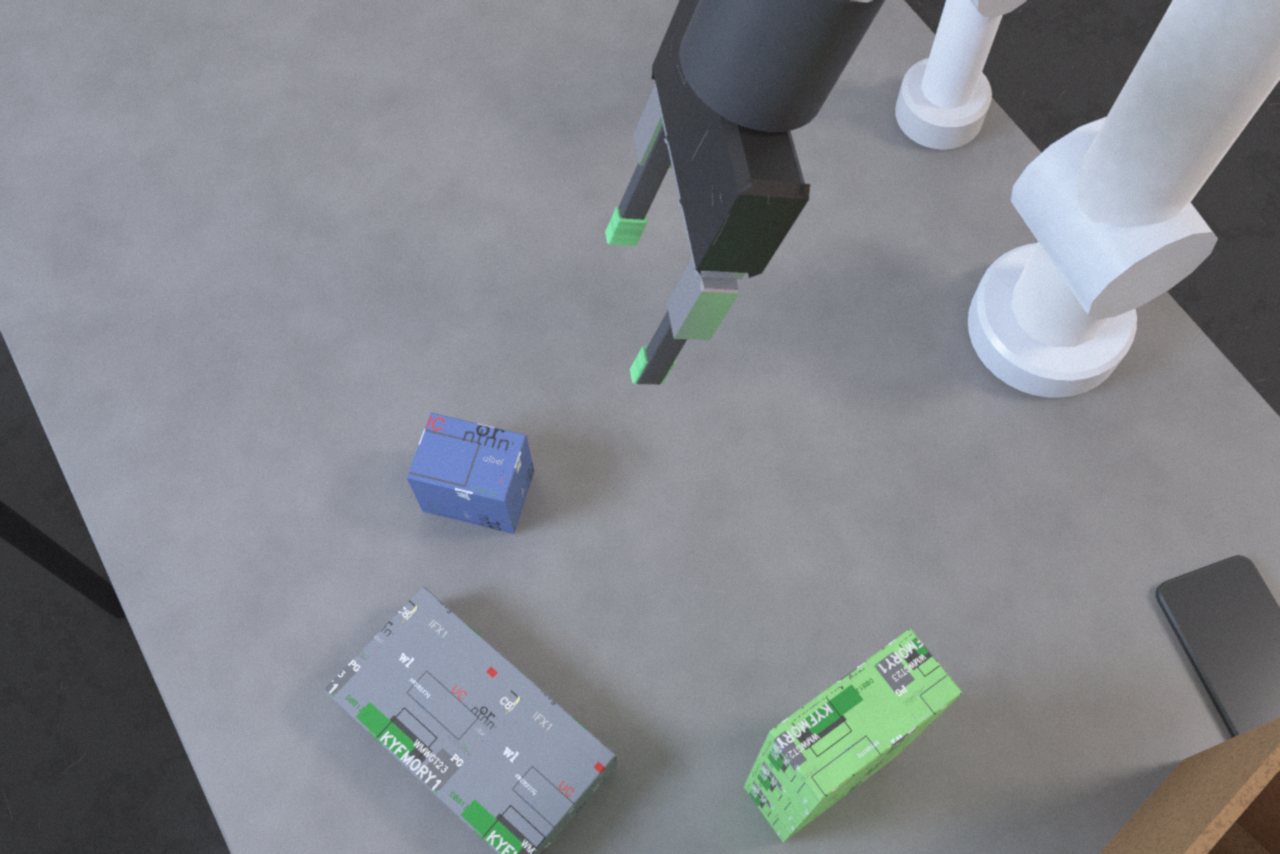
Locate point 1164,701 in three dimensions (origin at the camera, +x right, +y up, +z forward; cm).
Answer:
(33.3, -17.4, 78.7)

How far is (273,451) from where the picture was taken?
86.3 centimetres

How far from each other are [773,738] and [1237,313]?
1320 millimetres

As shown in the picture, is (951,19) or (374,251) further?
(374,251)

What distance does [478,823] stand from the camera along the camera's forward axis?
72.2 cm

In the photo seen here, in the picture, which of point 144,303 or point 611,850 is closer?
point 611,850

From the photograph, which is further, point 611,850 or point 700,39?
point 611,850

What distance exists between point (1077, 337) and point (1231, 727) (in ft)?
0.875

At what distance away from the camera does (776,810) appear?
27.94 inches

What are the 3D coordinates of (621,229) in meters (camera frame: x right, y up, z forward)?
(-0.009, 0.097, 0.612)

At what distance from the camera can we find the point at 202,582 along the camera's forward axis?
2.702ft

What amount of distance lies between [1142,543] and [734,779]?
317 mm

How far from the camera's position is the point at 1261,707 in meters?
0.777

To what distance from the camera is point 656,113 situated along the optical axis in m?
0.554

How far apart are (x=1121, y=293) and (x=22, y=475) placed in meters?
1.358

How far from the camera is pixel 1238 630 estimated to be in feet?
2.616

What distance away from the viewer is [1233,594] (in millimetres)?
807
